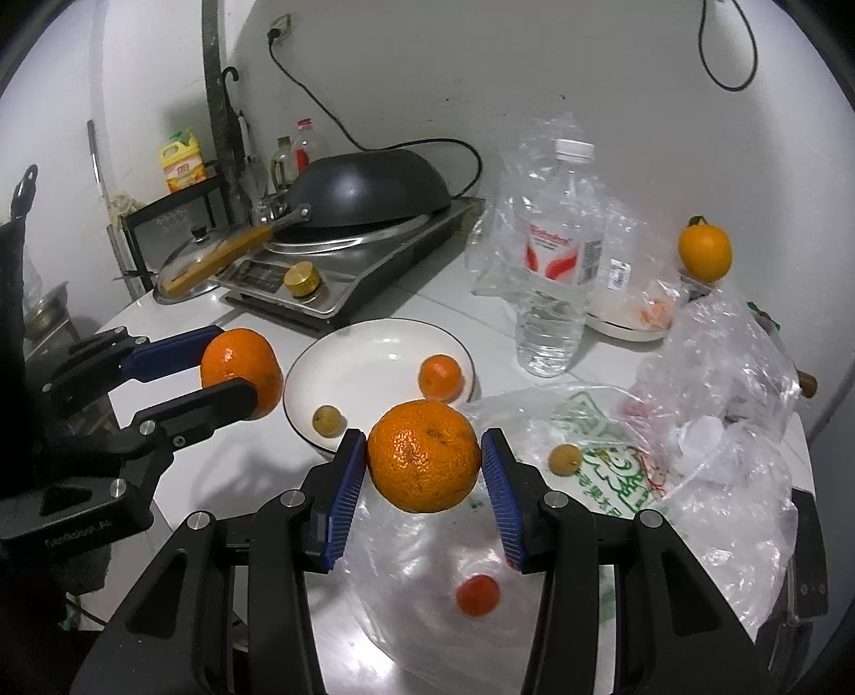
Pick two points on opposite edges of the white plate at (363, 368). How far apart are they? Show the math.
Physical size ≈ 17.7 cm
Edge pixels: (285, 409), (462, 344)
Apparent size = sqrt((462 - 285)^2 + (409 - 344)^2) = 189 px
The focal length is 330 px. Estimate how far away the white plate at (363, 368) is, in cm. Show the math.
Distance = focal length * physical size / apparent size = 330 * 17.7 / 189 = 30.9 cm
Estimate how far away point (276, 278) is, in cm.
38.3
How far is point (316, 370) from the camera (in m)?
0.324
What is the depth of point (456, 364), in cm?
28.4
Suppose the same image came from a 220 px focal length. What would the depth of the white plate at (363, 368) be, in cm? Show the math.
Distance = focal length * physical size / apparent size = 220 * 17.7 / 189 = 20.6 cm
